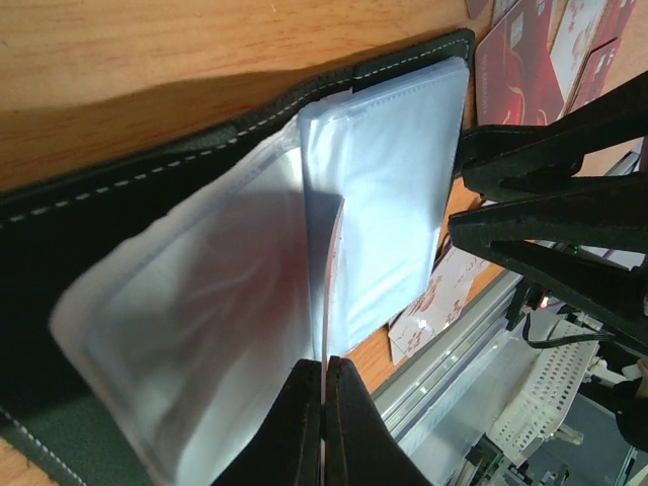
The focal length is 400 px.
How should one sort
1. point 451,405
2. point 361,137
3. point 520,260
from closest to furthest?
point 361,137 < point 520,260 < point 451,405

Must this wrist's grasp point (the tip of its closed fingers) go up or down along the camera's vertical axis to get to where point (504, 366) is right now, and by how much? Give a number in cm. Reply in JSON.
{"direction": "down", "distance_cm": 14.3}

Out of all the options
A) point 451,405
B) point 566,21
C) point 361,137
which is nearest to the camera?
point 361,137

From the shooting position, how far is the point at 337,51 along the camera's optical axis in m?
0.096

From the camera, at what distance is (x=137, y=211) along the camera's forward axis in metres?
0.074

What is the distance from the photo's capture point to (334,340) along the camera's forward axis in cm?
13.9

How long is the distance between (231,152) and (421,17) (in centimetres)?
7.1

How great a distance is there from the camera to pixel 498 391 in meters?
0.650

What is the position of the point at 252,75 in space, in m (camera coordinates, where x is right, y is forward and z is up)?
(-0.014, 0.083, 0.034)

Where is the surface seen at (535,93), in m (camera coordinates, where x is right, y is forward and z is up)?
(0.106, 0.194, 0.072)

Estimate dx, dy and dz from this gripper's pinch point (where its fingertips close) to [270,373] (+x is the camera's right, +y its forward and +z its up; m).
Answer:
(-0.017, 0.032, -0.009)

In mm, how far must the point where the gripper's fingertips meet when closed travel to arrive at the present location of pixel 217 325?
30

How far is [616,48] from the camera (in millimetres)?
255

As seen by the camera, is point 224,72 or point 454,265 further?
point 454,265

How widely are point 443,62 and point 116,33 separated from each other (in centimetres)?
9.2

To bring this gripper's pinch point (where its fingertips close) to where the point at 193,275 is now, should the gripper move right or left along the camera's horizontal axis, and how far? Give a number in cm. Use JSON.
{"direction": "left", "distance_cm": 2.9}

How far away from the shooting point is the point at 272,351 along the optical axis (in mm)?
123

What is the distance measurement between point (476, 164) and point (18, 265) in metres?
0.148

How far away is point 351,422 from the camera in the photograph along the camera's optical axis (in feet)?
0.207

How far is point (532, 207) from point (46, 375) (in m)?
0.133

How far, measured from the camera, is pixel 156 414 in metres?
0.099

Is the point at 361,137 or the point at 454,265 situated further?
the point at 454,265

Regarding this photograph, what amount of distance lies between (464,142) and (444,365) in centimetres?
21.4

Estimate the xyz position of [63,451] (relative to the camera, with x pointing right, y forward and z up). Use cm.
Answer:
(-5.7, 8.7, -4.7)

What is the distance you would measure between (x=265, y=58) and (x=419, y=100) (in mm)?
50

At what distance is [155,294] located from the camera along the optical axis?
8.4 cm

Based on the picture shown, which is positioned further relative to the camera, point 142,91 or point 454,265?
point 454,265
